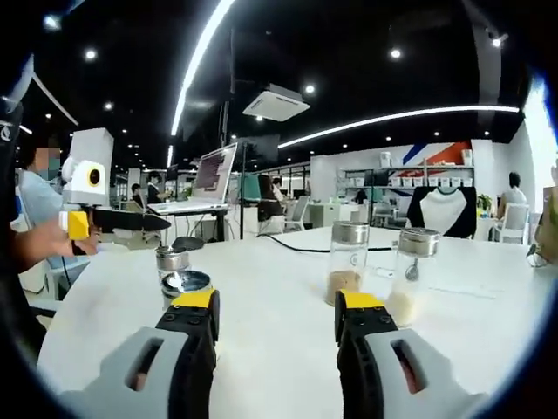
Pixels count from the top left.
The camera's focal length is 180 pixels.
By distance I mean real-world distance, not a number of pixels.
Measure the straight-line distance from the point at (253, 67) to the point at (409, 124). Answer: 155.8 inches
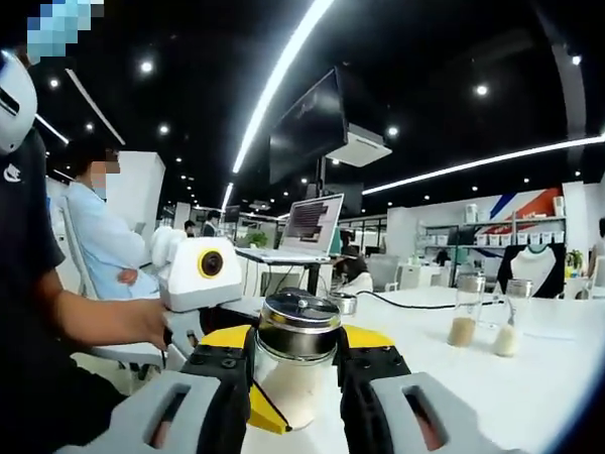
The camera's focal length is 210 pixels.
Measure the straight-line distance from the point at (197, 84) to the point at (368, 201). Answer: 196.4 inches
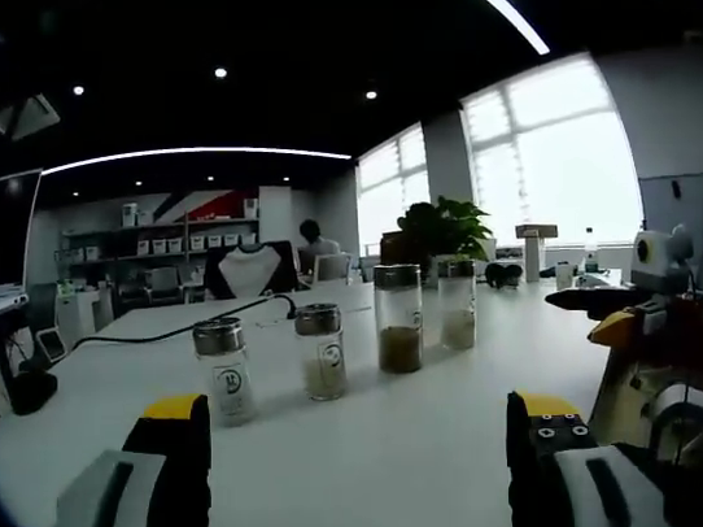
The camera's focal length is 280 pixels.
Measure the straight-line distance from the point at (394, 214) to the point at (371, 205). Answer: 24.5 inches
